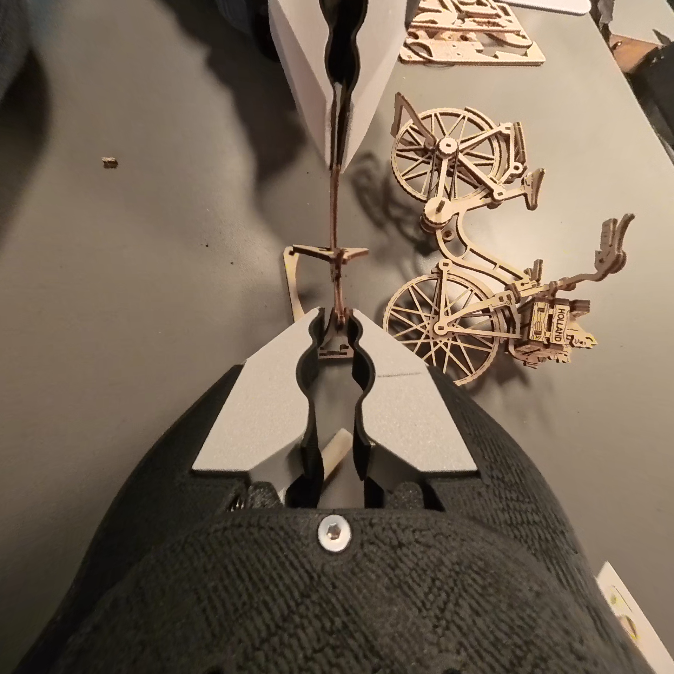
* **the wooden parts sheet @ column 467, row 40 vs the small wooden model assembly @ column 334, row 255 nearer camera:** small wooden model assembly
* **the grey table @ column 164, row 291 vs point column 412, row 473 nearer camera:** point column 412, row 473
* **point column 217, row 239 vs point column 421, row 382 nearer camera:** point column 421, row 382
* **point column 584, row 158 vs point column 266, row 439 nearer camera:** point column 266, row 439
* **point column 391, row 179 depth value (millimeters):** 204
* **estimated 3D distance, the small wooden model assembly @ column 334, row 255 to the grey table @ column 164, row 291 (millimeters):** 91
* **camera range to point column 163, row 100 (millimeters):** 184
